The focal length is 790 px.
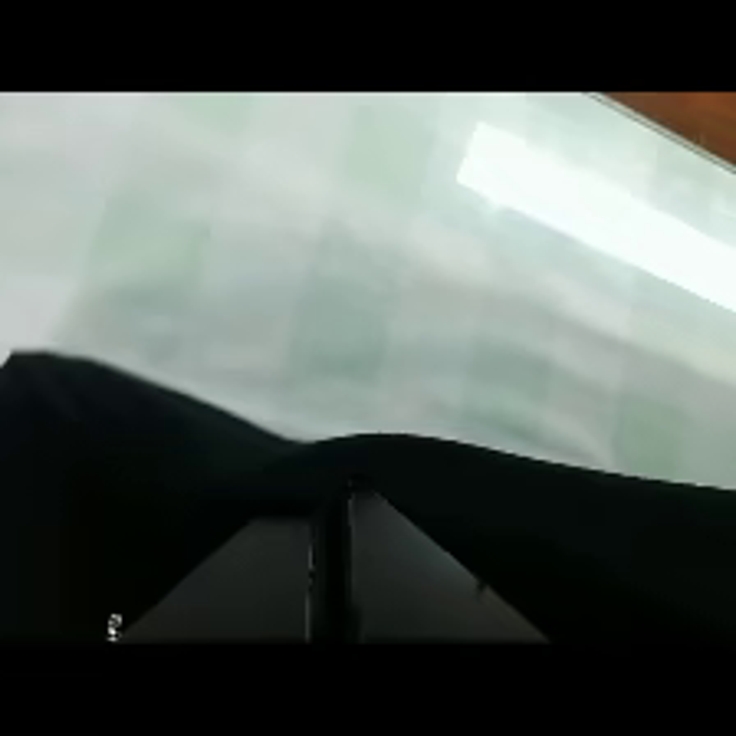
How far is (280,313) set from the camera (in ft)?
0.987

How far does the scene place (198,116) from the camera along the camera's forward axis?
0.299 m

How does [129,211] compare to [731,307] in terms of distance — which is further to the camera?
[731,307]

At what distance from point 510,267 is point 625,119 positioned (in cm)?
10.7

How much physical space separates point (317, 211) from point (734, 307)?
0.727ft

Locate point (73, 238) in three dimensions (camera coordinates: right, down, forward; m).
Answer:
(-0.093, -0.050, 0.274)

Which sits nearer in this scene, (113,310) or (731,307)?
(113,310)

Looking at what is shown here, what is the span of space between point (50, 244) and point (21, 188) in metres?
0.021

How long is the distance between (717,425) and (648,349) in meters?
0.052

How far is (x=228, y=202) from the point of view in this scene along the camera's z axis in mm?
298

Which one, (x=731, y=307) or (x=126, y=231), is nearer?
(x=126, y=231)

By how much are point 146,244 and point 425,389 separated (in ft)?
0.400

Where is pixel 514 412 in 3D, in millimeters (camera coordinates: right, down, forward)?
(72, 13, 334)

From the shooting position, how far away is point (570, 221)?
1.183 feet

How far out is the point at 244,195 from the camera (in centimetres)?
30.1

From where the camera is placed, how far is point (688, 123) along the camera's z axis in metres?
0.394

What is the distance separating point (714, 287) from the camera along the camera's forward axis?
389 millimetres

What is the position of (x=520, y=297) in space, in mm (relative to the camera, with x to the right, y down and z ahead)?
(78, -37, 345)

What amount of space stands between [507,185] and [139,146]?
0.524 ft

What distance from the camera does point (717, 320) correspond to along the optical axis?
1.270 ft

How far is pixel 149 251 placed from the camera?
284 millimetres
